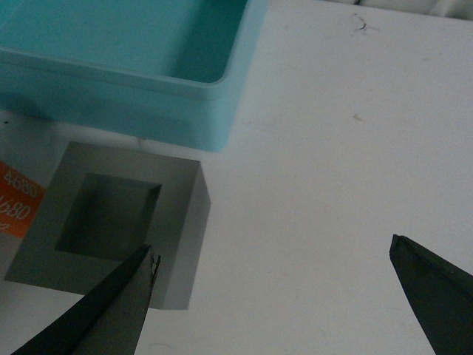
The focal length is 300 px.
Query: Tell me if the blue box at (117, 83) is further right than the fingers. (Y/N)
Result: N
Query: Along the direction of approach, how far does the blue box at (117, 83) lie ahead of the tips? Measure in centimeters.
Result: Around 13.4 centimeters forward.
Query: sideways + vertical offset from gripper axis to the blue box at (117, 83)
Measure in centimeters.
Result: You'd move 9.2 centimeters left and 2.7 centimeters up.
